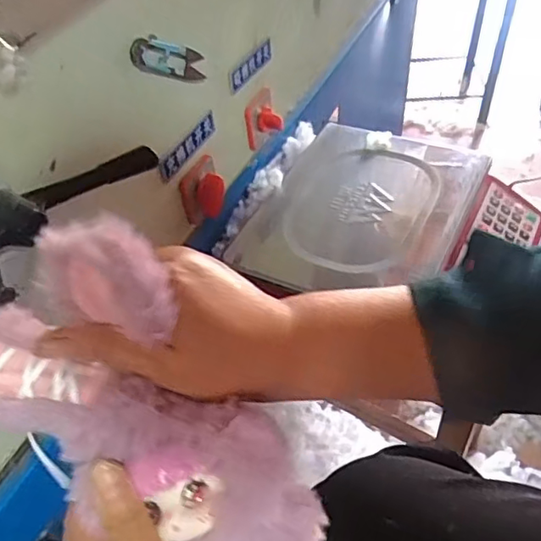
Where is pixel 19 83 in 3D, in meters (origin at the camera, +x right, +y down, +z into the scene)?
(-0.169, -0.126, 0.385)

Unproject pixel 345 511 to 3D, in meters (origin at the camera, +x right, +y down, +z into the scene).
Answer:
(0.056, 0.179, 0.413)

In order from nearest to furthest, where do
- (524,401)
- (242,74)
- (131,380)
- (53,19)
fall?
(131,380) → (524,401) → (53,19) → (242,74)

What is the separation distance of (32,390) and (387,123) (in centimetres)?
159.8

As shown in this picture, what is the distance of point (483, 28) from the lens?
158.6 cm

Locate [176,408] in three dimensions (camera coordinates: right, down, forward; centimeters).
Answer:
(-4.4, 6.5, 26.5)

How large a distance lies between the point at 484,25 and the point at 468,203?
44.90 inches

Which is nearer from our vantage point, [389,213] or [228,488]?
[228,488]

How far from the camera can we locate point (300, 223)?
0.66m

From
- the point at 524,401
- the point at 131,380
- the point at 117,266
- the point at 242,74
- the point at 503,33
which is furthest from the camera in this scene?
the point at 503,33

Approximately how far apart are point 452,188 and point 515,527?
0.40 m

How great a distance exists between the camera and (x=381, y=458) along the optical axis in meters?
0.46

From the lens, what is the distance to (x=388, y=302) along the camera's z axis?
0.30m

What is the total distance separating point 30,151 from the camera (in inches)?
16.19

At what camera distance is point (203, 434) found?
0.26 metres

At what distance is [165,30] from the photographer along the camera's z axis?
1.706 ft

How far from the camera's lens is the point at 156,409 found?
0.858ft

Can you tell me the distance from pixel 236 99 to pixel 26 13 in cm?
32.6

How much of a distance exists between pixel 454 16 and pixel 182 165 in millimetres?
1278

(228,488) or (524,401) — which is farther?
(524,401)

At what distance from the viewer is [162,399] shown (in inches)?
10.44

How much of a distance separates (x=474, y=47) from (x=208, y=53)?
1.32m
